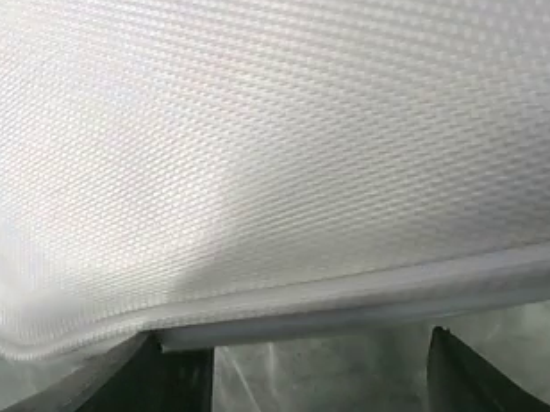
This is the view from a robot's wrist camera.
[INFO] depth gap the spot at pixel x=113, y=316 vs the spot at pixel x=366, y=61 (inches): 3
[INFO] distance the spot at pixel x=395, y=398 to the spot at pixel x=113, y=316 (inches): 5
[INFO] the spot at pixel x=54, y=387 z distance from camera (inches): 4
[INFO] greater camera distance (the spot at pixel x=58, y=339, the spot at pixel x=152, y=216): spot at pixel x=58, y=339
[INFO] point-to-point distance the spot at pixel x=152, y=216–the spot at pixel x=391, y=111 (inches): 2
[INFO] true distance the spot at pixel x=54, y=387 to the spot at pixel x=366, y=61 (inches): 3
